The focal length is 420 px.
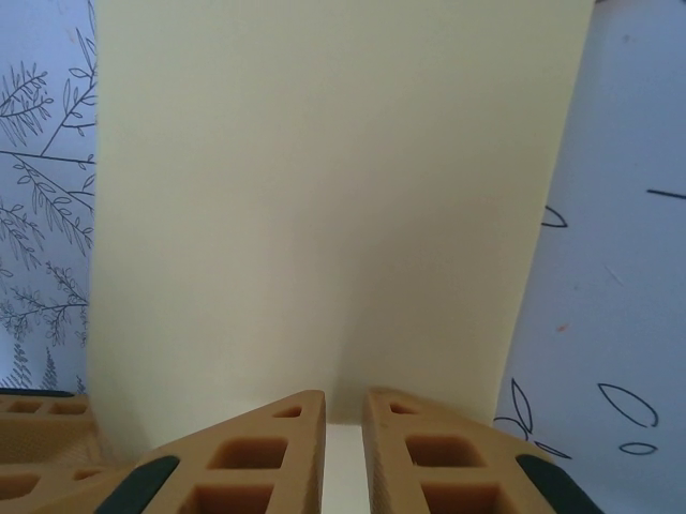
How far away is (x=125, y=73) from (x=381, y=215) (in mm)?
70

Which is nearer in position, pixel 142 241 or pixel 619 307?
pixel 619 307

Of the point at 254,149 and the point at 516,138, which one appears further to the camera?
the point at 254,149

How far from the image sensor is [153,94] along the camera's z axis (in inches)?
3.73

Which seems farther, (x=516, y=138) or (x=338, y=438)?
(x=338, y=438)

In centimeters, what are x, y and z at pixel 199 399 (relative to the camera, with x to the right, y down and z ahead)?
(-4.1, 4.1, 12.0)

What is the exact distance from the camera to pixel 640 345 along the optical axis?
65mm

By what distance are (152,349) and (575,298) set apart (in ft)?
0.364

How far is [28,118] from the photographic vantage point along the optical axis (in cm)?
12.1

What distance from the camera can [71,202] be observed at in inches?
4.85

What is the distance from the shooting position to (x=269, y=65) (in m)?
0.079

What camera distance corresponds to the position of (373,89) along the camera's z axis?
0.236 ft

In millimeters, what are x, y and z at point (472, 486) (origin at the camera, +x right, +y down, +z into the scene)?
(18, 32, 59)

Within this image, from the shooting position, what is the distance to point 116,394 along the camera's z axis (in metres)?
0.141

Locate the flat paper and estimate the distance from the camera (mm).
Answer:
[322,193], 82 mm

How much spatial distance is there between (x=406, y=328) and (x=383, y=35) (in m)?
0.052

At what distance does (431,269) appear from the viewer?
7.6cm

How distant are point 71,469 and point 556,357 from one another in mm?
109
